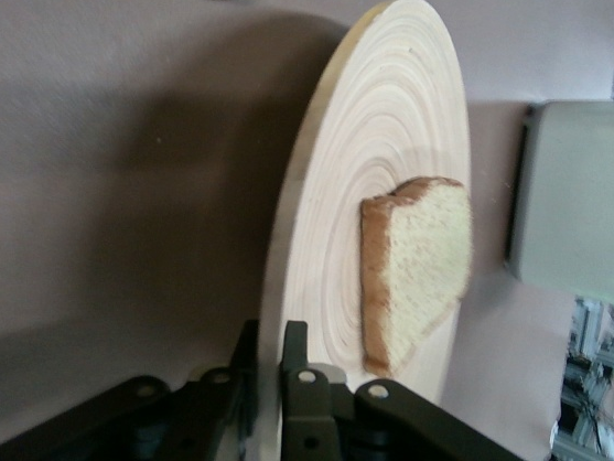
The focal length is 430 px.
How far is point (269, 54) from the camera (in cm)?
21.3
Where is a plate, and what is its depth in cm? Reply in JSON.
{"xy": [385, 96], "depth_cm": 23.9}
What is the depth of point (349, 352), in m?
0.262
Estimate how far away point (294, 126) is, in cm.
23.4
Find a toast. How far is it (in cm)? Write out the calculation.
Location: (420, 263)
Endpoints: (415, 178), (415, 347)
Span in the image = 347 - 178 = 169 px
Actual span ≈ 11.6 cm
Depth = focal length * actual span / span in the image = 430 * 11.6 / 169 = 29.5 cm
